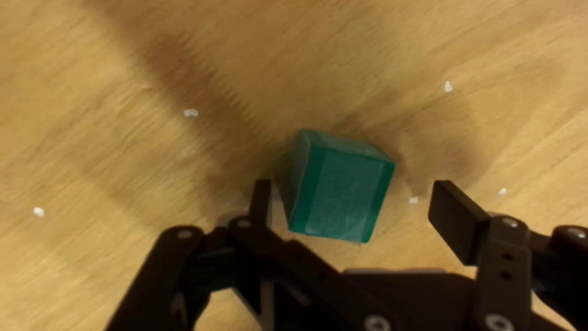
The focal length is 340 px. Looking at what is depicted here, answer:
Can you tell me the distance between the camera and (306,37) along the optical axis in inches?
5.70

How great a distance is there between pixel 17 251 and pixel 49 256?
0.01 metres

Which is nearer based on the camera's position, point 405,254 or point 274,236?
point 274,236

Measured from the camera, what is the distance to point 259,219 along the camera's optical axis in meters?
0.12

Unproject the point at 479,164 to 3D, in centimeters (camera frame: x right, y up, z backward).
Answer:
(9.7, 0.2, -17.7)

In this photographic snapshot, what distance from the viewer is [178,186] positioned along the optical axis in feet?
0.52

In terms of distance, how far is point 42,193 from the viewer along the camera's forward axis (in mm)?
152

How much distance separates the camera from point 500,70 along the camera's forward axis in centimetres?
16.2

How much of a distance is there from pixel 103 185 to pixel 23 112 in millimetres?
42

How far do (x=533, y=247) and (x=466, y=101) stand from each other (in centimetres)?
7.8

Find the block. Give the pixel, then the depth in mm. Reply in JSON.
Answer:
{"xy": [342, 195], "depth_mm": 139}

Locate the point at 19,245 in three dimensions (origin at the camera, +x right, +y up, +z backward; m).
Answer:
(-0.129, -0.036, -0.158)

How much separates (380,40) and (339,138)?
4.7 cm

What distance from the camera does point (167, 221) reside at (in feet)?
0.54

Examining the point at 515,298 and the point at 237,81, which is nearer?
the point at 515,298

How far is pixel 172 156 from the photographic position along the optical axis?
15.4 cm

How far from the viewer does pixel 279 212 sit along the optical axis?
0.17m
